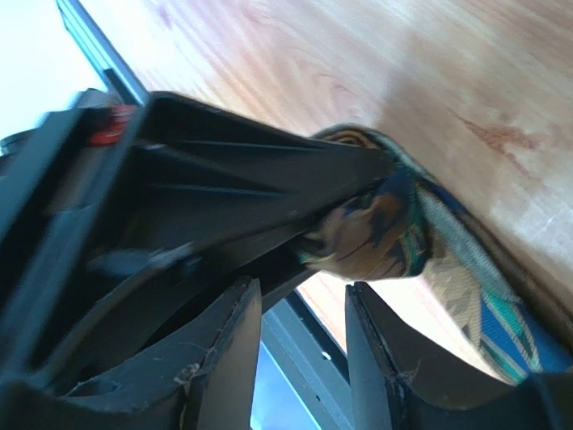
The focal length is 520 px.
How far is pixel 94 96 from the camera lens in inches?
6.28

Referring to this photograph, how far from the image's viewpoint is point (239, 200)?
0.15m

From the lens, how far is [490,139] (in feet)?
0.44

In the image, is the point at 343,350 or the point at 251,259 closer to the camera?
the point at 251,259

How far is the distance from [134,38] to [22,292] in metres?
0.36

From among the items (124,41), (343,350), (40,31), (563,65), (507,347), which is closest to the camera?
(563,65)

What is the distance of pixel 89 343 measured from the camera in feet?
0.36

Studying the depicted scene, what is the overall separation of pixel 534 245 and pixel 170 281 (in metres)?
0.10

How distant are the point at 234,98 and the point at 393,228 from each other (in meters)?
0.15

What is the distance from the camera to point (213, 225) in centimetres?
14.3

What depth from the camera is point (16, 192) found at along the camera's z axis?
5.02 inches

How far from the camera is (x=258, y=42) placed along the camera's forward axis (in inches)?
9.07

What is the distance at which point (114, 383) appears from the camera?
0.07 metres

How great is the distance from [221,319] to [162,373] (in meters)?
0.03

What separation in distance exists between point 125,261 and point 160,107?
2.39 inches

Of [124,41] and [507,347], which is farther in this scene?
[124,41]

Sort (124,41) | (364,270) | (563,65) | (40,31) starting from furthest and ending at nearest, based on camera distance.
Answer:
1. (40,31)
2. (124,41)
3. (364,270)
4. (563,65)

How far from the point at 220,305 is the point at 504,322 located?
81 millimetres

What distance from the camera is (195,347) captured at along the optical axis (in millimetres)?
92

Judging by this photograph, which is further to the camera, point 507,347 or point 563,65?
point 507,347

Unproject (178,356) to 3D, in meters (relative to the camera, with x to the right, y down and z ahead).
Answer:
(-0.018, 0.024, 0.088)

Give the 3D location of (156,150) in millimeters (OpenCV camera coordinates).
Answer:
(-37, -18, 151)

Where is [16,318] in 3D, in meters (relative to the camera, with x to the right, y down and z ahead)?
(-0.055, 0.021, 0.107)
